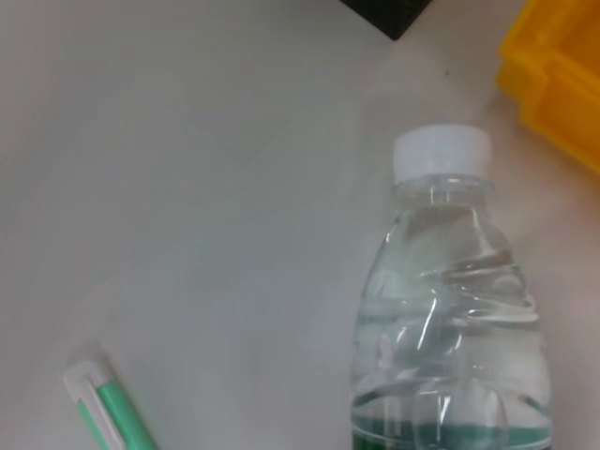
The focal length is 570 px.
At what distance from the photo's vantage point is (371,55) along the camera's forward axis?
0.230 m

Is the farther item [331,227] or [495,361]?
[331,227]

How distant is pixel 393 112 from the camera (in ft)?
0.739

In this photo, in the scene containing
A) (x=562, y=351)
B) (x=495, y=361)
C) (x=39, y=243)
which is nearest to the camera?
(x=495, y=361)

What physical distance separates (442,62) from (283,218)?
0.089 meters

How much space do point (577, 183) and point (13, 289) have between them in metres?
0.224

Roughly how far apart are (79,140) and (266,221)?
87mm

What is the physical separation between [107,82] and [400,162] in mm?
130

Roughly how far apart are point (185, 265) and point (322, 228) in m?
0.056

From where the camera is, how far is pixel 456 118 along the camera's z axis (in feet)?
0.729

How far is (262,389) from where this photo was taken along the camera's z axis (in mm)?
214

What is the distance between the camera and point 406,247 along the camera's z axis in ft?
0.672

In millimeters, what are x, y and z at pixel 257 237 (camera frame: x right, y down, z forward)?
(-19, 5, 224)

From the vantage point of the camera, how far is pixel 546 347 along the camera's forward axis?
0.204 m

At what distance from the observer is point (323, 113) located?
0.749 ft

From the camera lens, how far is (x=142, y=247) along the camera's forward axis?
22.8 cm

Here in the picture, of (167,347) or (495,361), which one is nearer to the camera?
(495,361)

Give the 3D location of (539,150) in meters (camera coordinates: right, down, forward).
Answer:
(0.088, -0.029, 0.217)

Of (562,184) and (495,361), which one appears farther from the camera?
(562,184)

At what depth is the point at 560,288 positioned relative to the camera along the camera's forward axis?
208 millimetres

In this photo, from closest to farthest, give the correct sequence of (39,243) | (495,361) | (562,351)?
(495,361), (562,351), (39,243)

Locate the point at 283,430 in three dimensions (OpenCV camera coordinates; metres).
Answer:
(-0.008, 0.076, 0.211)

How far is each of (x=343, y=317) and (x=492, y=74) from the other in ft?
0.364
